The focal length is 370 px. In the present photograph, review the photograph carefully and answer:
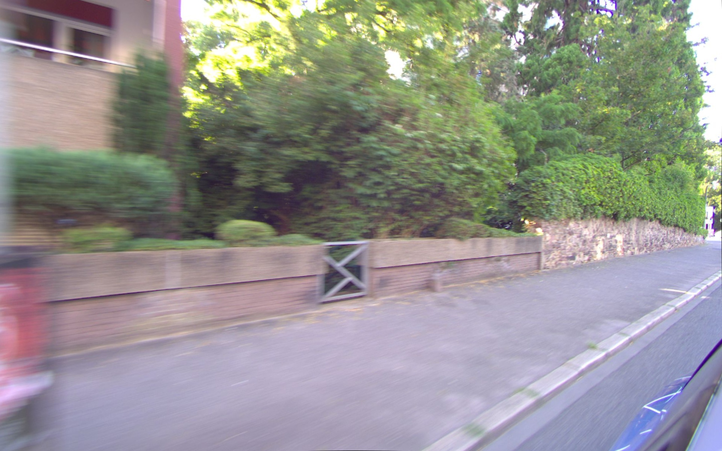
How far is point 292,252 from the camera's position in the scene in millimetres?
4918

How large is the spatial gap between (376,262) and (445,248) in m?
1.78

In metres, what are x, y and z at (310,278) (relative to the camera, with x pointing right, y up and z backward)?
(-0.90, -1.10, -7.41)

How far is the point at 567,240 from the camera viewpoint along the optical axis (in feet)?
35.5

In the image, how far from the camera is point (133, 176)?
3876mm

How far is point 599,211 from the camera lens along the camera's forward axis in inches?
476

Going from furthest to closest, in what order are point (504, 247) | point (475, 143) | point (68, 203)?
1. point (504, 247)
2. point (475, 143)
3. point (68, 203)

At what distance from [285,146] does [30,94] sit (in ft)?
10.7

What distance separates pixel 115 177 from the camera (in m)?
3.75

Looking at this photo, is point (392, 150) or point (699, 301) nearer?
point (392, 150)

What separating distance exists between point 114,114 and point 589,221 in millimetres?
12739

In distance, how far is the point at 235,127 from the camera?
6365 mm

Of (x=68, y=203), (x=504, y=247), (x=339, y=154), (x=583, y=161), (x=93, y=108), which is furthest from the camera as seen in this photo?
(x=583, y=161)

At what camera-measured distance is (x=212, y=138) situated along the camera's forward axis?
5965 mm

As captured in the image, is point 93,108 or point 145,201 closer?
point 145,201

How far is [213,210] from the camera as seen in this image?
21.4 ft

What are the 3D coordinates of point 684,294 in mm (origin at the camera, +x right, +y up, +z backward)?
(6730, -1442, -7661)

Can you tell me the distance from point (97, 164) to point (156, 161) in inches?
34.2

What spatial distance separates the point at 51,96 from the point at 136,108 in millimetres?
1185

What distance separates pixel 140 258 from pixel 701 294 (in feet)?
34.6

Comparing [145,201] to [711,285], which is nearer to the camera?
[145,201]

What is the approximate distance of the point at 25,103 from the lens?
4.54m

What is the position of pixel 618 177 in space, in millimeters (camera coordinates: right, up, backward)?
(8807, 1397, -12519)
